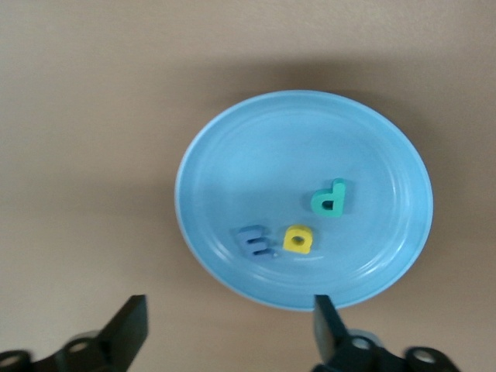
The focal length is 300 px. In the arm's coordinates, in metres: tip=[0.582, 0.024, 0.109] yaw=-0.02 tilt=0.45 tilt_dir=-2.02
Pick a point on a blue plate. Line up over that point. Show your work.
Blue plate: at (233, 155)
Where the gripper would land: (262, 204)
Gap right in the image ≈ -0.024 m
Gap up in the image ≈ 0.044 m
Image right, in the arm's axes = (cos(yaw), sin(yaw)) = (cos(-0.02), sin(-0.02)) = (1.000, -0.020)
Image up, in the arm's axes = (-sin(yaw), cos(yaw)) = (0.020, 1.000)
Move = gap right × image right + gap up × image up = -0.024 × (1.000, -0.020) + 0.044 × (0.020, 1.000) = (-0.023, 0.044) m
Target = tip + move = (0.582, 0.024) + (-0.023, 0.044) = (0.559, 0.068) m
Length of the move = √((-0.023)² + 0.044²) = 0.050 m
Lined up already (within 0.02 m)? 0.050 ≥ 0.02, so no
